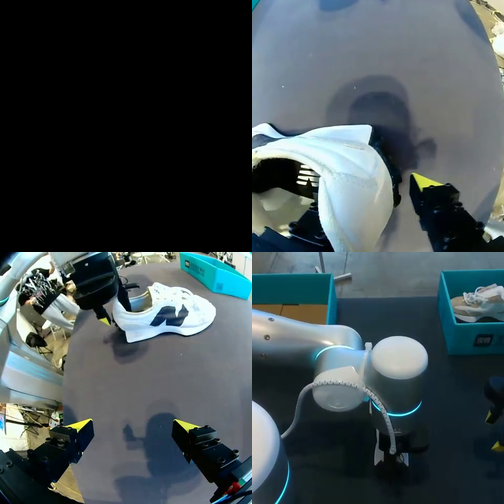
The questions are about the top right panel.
[request] What is the depth value of the spot at 337,99?
1. 28.2 cm
2. 14.8 cm
[reply] 2.
[request] Between the spot at 365,97 and the spot at 337,99, what's the distance?
1. 7.3 cm
2. 3.4 cm
3. 1.5 cm
[reply] 2.
[request] The spot at 365,97 — depth?
1. 14.9 cm
2. 42.3 cm
3. 25.1 cm
4. 8.8 cm
[reply] 1.
[request] What's the distance from my viewpoint to the spot at 463,45?
1. 24.7 cm
2. 14.8 cm
[reply] 2.
[request] Depth to the spot at 363,68, please.
1. 5.6 cm
2. 14.8 cm
3. 9.1 cm
[reply] 2.
[request] How far back from the lens is the spot at 330,65?
1. 3.7 cm
2. 29.2 cm
3. 14.7 cm
4. 7.4 cm
[reply] 3.
